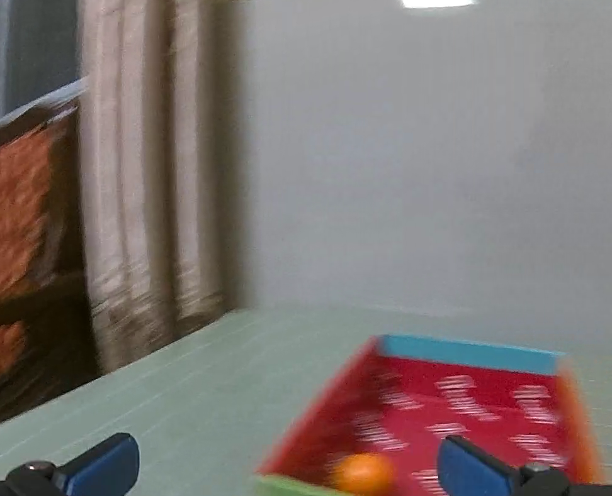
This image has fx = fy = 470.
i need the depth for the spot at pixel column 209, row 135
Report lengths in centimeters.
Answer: 69.1
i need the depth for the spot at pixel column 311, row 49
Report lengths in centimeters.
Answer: 66.5
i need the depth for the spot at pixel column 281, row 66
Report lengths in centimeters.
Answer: 68.8
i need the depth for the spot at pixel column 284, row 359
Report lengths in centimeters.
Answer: 50.3
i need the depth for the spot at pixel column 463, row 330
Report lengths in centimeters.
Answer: 60.8
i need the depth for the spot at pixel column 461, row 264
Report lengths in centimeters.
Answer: 60.3
